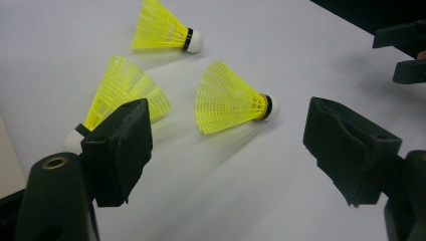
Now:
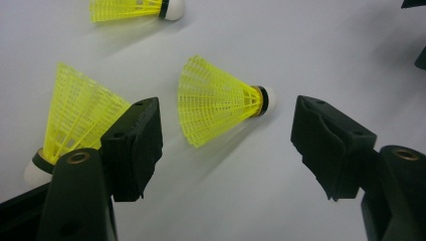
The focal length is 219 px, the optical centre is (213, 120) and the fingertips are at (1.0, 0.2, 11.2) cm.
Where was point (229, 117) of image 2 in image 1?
[236, 116]
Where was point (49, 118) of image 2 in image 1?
[97, 94]
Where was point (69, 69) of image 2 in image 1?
[122, 57]
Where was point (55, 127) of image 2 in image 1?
[101, 100]
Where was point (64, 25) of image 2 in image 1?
[110, 51]
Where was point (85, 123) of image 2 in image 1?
[126, 96]
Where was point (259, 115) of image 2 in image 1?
[264, 121]
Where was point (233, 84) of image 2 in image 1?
[245, 89]
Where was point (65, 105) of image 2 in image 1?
[113, 82]
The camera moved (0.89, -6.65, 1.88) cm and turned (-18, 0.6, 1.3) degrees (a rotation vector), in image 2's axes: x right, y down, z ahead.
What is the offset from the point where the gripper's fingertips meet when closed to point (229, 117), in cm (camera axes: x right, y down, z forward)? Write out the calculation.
In image 1: (236, 116)
Lens distortion: small
With the camera's turn undone = (236, 116) rotated by (18, -0.6, -1.3) degrees = (234, 44)
Parallax in y = 44 - 117 = -73 px
Pixels from centre = 44 - 120 = -76 px
Depth = (focal length * move down - pixels from centre * move ahead) / parallax = (219 * (-6.65) - (-76) * 1.88) / (-73) = (-1456.35 - (-142.88)) / (-73) = -1313.47 / (-73) = 18.0 cm
Right of the camera = (x - centre x) * depth / focal length = (229 - 213) * 18.0 / 219 = 1.3 cm
Down from the camera = (y - centre y) * depth / focal length = (117 - 120) * 18.0 / 219 = -0.2 cm
Offset = (right, down, depth) - fingertips = (1.3, -0.2, 18.0) - (1.0, 0.2, 11.2) = (0.3, -0.4, 6.8) cm
If I closed now, would that point be between the fingertips? no
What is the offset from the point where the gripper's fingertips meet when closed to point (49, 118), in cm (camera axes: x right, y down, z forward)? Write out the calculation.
In image 1: (97, 94)
Lens distortion: small
With the camera's turn undone = (97, 94) rotated by (18, -0.6, -1.3) degrees = (82, 22)
Parallax in y = 22 - 118 = -96 px
Pixels from centre = 22 - 120 = -98 px
Depth = (focal length * move down - pixels from centre * move ahead) / parallax = (219 * (-6.65) - (-98) * 1.88) / (-96) = (-1456.35 - (-184.24)) / (-96) = -1272.11 / (-96) = 13.3 cm
Right of the camera = (x - centre x) * depth / focal length = (49 - 213) * 13.3 / 219 = -10.0 cm
Down from the camera = (y - centre y) * depth / focal length = (118 - 120) * 13.3 / 219 = -0.1 cm
Offset = (right, down, depth) - fingertips = (-10.0, -0.1, 13.3) - (1.0, 0.2, 11.2) = (-11.0, -0.3, 2.1) cm
If I closed now, would that point be between the fingertips? no
